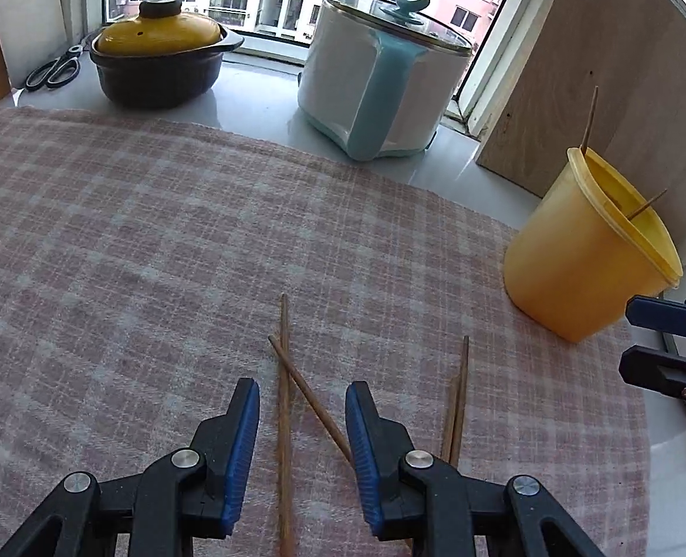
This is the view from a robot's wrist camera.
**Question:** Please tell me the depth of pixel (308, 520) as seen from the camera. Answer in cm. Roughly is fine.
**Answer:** 17 centimeters

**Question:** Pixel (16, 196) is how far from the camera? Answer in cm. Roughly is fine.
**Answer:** 22 centimeters

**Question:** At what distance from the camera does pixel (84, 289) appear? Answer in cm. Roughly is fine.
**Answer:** 20 centimeters

